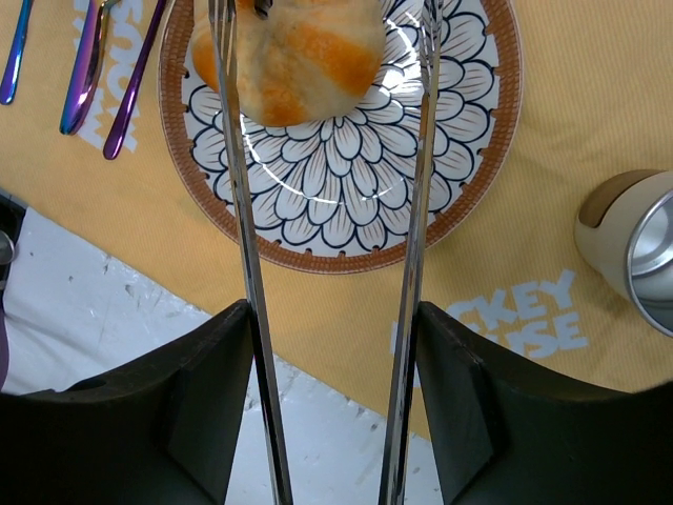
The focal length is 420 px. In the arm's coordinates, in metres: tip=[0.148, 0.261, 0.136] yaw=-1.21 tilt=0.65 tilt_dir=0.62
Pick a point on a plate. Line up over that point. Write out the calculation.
Plate: at (347, 168)
Going straight down, the gripper lands at: (369, 245)
Gap right in the picture ≈ -0.017 m
Gap up in the picture ≈ 0.046 m
Picture right, in the arm's axes = (cos(yaw), sin(yaw)) = (cos(-1.21), sin(-1.21)) = (0.353, -0.936)
Picture up, in the arm's axes = (-sin(yaw), cos(yaw)) = (0.936, 0.353)
Move = gap right × picture right + gap up × picture up = -0.017 × (0.353, -0.936) + 0.046 × (0.936, 0.353) = (0.037, 0.032) m
Target = tip + move = (0.148, 0.261) + (0.037, 0.032) = (0.185, 0.293) m
Length of the move = √(0.037² + 0.032²) = 0.049 m
Lined up already (within 0.02 m)? 0.049 ≥ 0.02, so no
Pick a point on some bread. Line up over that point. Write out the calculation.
Bread: at (300, 58)
Going straight down, the gripper lands at: (369, 245)
Gap right in the picture ≈ -0.030 m
Gap up in the picture ≈ 0.101 m
Picture right, in the arm's axes = (cos(yaw), sin(yaw)) = (cos(-1.21), sin(-1.21)) = (0.353, -0.936)
Picture up, in the arm's axes = (-sin(yaw), cos(yaw)) = (0.936, 0.353)
Move = gap right × picture right + gap up × picture up = -0.030 × (0.353, -0.936) + 0.101 × (0.936, 0.353) = (0.084, 0.064) m
Target = tip + move = (0.148, 0.261) + (0.084, 0.064) = (0.232, 0.325) m
Length of the move = √(0.084² + 0.064²) = 0.106 m
Lined up already (within 0.02 m)? 0.106 ≥ 0.02, so no
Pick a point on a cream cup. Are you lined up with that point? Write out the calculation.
Cream cup: at (632, 247)
Going straight down, the gripper lands at: (369, 245)
Gap right in the picture ≈ 0.118 m
Gap up in the picture ≈ 0.015 m
Picture right, in the arm's axes = (cos(yaw), sin(yaw)) = (cos(-1.21), sin(-1.21)) = (0.353, -0.936)
Picture up, in the arm's axes = (-sin(yaw), cos(yaw)) = (0.936, 0.353)
Move = gap right × picture right + gap up × picture up = 0.118 × (0.353, -0.936) + 0.015 × (0.936, 0.353) = (0.056, -0.105) m
Target = tip + move = (0.148, 0.261) + (0.056, -0.105) = (0.204, 0.156) m
Length of the move = √(0.056² + (-0.105)²) = 0.119 m
Lined up (within 0.02 m)? 0.119 ≥ 0.02, so no
